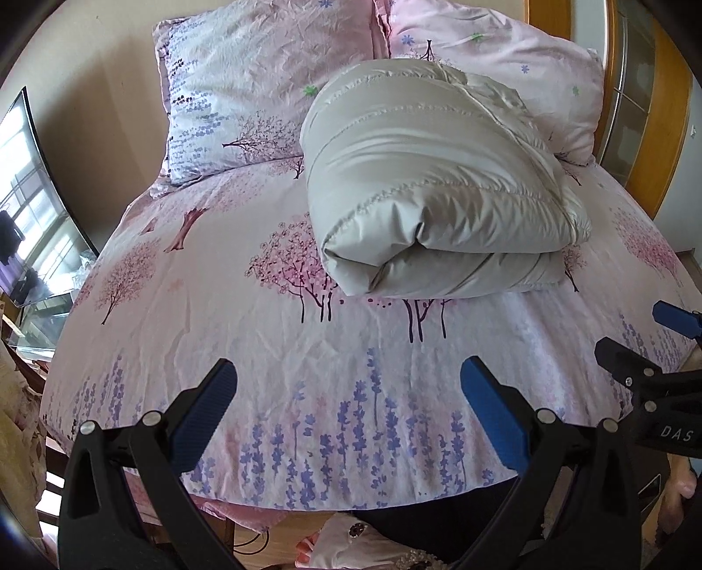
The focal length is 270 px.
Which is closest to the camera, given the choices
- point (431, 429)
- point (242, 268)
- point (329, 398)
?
point (431, 429)

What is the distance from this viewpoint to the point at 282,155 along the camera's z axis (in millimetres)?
425

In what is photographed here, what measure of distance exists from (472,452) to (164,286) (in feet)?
1.122

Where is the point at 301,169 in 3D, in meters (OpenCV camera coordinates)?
(-0.078, -0.191, 0.406)

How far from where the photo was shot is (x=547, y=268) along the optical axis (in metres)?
0.203

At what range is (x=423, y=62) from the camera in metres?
0.230

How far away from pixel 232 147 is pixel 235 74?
0.143 m

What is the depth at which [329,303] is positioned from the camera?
233 millimetres

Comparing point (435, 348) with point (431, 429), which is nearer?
point (431, 429)

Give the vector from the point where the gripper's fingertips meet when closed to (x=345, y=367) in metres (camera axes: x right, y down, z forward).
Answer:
(-0.003, 0.025, 0.064)

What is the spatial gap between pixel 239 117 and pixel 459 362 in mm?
477

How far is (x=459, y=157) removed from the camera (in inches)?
5.80

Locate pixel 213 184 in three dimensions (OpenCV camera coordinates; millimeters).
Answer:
(-242, -183, 412)

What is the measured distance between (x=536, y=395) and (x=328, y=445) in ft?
0.531

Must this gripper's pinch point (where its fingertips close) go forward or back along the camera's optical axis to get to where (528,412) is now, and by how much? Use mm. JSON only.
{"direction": "back", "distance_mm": 66}

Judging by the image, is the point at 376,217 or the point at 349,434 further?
the point at 349,434

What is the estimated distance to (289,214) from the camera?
32.5 centimetres

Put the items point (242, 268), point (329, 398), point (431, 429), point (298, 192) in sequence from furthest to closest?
point (298, 192) > point (242, 268) > point (329, 398) > point (431, 429)

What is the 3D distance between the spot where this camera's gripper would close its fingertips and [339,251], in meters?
0.060

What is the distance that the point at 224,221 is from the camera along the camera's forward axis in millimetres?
330

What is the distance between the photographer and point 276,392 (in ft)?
0.605

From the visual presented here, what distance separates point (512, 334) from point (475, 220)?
0.390ft

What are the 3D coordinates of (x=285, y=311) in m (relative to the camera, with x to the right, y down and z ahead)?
(-0.056, 0.021, 0.230)

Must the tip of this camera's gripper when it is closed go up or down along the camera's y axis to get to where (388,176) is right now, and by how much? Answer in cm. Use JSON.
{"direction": "up", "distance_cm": 9.6}

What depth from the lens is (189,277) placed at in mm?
268

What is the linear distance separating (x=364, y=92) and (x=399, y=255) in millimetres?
163

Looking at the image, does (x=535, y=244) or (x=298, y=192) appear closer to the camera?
(x=535, y=244)
